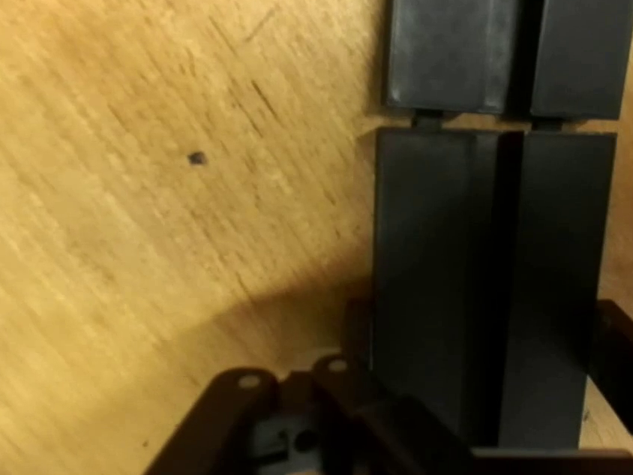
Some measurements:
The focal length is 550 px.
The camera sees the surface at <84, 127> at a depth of 0.152 metres.
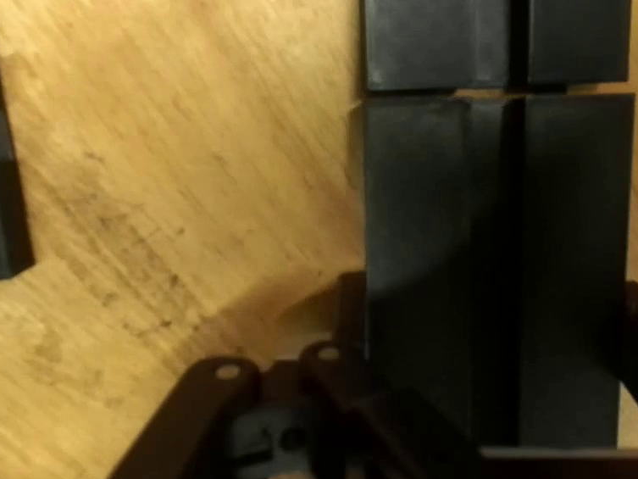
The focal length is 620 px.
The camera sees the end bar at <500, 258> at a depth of 0.153 metres.
